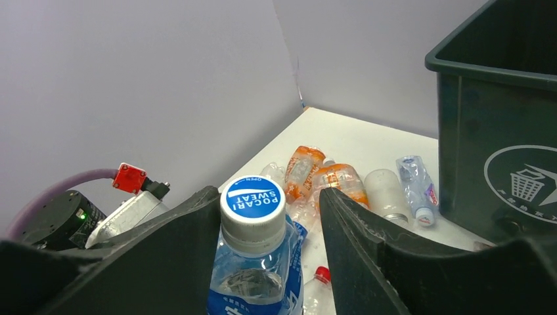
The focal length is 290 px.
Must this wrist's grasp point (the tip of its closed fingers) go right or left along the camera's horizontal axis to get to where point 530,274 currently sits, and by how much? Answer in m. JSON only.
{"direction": "right", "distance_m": 0.032}

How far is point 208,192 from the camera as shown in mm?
130

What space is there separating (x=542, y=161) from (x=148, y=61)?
701 millimetres

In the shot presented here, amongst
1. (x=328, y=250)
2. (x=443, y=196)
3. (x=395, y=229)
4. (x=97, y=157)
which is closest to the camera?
(x=395, y=229)

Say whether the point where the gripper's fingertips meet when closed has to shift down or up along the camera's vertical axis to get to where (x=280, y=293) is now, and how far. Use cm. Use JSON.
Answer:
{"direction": "down", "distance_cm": 4.9}

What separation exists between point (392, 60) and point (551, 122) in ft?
1.401

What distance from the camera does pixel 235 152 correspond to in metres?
0.880

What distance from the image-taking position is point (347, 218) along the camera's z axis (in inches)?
3.88

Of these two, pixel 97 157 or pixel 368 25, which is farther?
pixel 368 25

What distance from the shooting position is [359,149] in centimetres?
77.2

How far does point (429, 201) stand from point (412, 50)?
13.11 inches

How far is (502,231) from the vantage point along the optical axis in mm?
457

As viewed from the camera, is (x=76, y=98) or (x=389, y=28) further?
(x=389, y=28)

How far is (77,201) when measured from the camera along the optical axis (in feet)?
0.760

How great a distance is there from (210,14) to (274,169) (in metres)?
0.415

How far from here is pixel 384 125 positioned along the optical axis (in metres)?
0.822

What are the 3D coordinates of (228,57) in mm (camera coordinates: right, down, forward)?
(-129, -268, 764)

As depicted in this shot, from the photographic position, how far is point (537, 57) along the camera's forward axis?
0.467 m

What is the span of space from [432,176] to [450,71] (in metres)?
0.362

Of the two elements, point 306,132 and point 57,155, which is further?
point 306,132

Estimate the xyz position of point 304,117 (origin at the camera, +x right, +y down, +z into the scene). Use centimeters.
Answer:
(9.4, -13.2, 96.0)

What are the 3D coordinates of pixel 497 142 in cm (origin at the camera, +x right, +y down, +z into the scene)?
(28.1, -1.8, 35.8)

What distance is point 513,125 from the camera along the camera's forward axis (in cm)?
32.9

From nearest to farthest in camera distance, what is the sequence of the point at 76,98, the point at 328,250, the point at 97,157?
the point at 328,250, the point at 76,98, the point at 97,157

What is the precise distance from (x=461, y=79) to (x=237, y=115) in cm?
60.6

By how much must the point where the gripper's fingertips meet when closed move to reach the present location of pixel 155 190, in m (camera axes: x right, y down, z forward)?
(-0.083, 0.006, 0.052)

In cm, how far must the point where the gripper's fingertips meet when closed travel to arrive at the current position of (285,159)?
68.4
